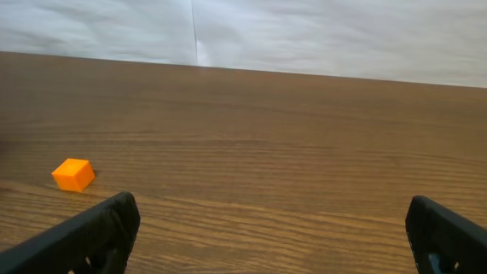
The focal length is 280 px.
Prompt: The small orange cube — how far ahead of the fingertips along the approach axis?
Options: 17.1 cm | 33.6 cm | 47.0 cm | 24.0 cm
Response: 17.1 cm

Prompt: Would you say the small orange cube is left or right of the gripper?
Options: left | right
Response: left

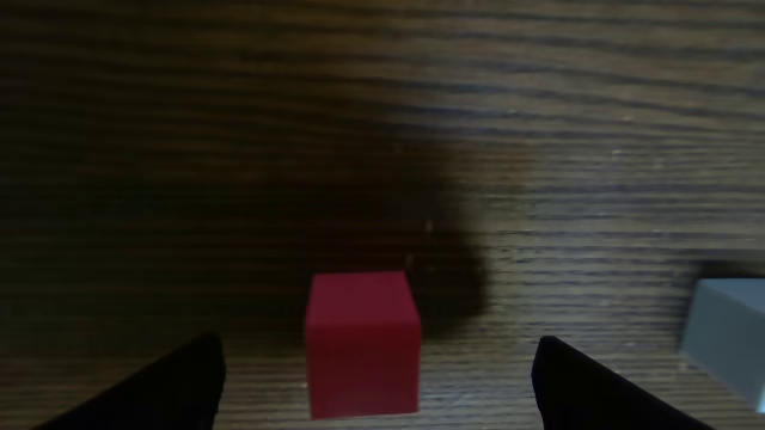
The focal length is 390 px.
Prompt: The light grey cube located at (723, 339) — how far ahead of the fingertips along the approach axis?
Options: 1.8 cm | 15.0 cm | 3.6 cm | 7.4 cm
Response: 1.8 cm

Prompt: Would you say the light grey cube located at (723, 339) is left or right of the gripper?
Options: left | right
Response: right

